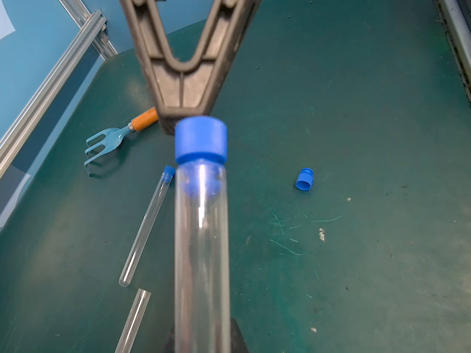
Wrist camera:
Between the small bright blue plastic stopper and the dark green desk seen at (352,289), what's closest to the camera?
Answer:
The small bright blue plastic stopper.
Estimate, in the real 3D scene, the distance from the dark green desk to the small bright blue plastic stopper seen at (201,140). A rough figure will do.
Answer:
Roughly 20 centimetres.
